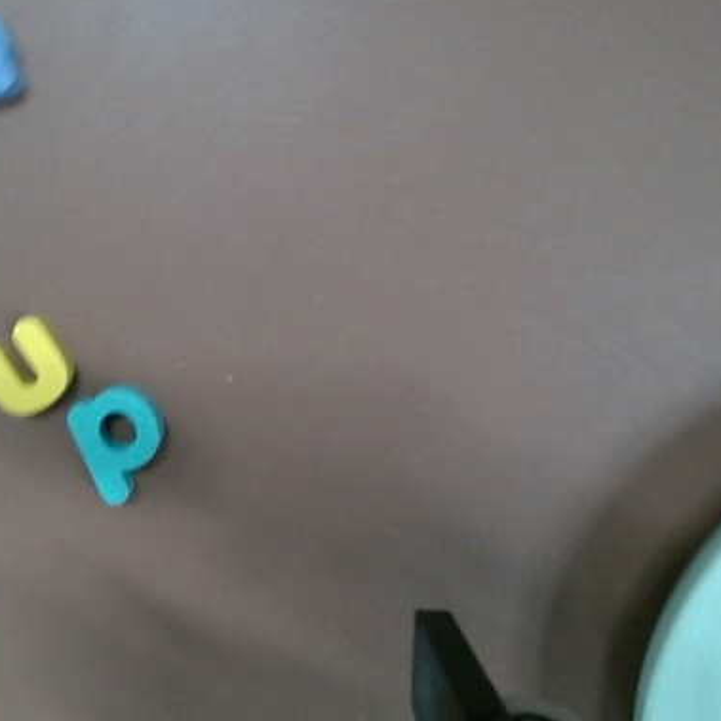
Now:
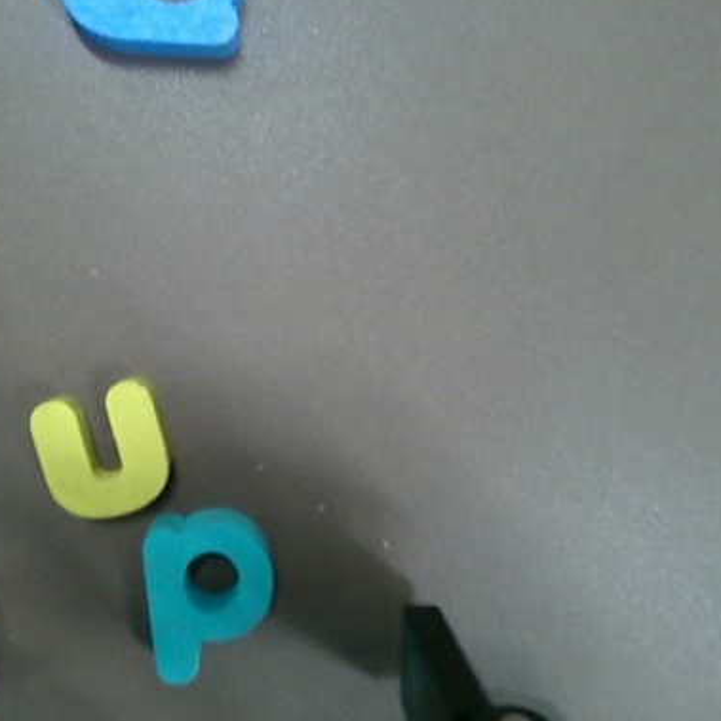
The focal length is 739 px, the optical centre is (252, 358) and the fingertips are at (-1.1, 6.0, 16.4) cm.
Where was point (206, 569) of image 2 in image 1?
[115, 425]
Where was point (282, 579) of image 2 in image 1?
[169, 418]
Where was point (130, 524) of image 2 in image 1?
[55, 411]
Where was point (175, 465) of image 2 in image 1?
[75, 364]
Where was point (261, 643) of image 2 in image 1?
[170, 467]
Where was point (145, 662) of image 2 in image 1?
[92, 495]
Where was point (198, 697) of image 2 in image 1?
[138, 515]
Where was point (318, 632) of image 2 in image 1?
[206, 450]
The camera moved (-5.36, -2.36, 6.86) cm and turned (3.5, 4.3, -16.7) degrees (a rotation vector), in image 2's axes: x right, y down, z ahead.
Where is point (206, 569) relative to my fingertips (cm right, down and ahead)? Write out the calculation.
Match in image 1: (115, 425)
Lens distortion: small
With the camera's turn undone = (115, 425) rotated by (-3.5, -4.3, 16.7) degrees = (36, 420)
Disparity in x = 36 − 206 = -170 px
Pixels from centre = 36 − 252 = -216 px
Depth = (focal length × move right − pixels from centre × move ahead) / disparity = (739 × (-5.36) − (-216) × 6.86) / (-170) = (-3961.04 − (-1481.76)) / (-170) = -2479.28 / (-170) = 14.6 cm
Right of the camera = (x − centre x) × depth / focal length = (206 − 252) × 14.6 / 739 = -0.9 cm
Down from the camera = (y − centre y) × depth / focal length = (569 − 358) × 14.6 / 739 = 4.2 cm
From the fingertips = (right, down, depth) − fingertips = (-0.9, 4.2, 14.6) − (-1.1, 6.0, 16.4) = (0.2, -1.8, -1.8) cm
Between the fingers? no
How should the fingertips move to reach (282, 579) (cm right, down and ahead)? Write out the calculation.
Match in image 1: (169, 418)
Lens distortion: small
With the camera's turn undone = (169, 418) rotated by (-3.5, -4.3, 16.7) degrees = (92, 429)
Disparity in x = 92 − 282 = -190 px
Pixels from centre = 92 − 252 = -160 px
Depth = (focal length × move right − pixels from centre × move ahead) / disparity = (739 × (-5.36) − (-160) × 6.86) / (-190) = (-3961.04 − (-1097.6)) / (-190) = -2863.44 / (-190) = 15.1 cm
Right of the camera = (x − centre x) × depth / focal length = (282 − 252) × 15.1 / 739 = 0.6 cm
Down from the camera = (y − centre y) × depth / focal length = (579 − 358) × 15.1 / 739 = 4.5 cm
From the fingertips = (right, down, depth) − fingertips = (0.6, 4.5, 15.1) − (-1.1, 6.0, 16.4) = (1.7, -1.5, -1.3) cm
Between the fingers? maybe
